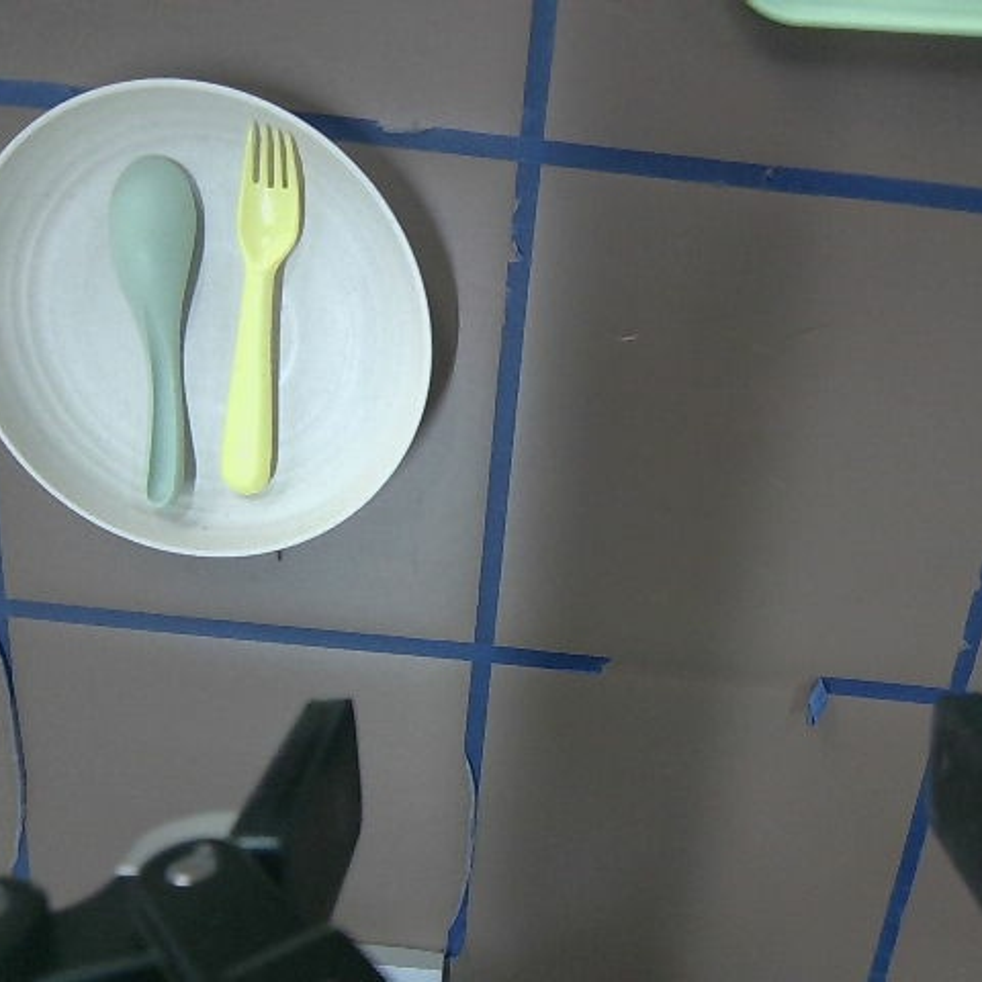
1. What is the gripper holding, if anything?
Nothing
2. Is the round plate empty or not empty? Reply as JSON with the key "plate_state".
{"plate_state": "not empty"}
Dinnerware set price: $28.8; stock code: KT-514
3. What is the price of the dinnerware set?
$28.8
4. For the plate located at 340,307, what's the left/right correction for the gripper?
Estimate: 12.0 cm left.
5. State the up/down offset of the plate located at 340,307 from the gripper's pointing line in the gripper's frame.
Offset is 6.2 cm up.
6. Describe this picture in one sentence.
A green spoon and a yellow fork lie on a white plate on a brown surface marked with blue tape, with dark gripper fingers at the lower edges.
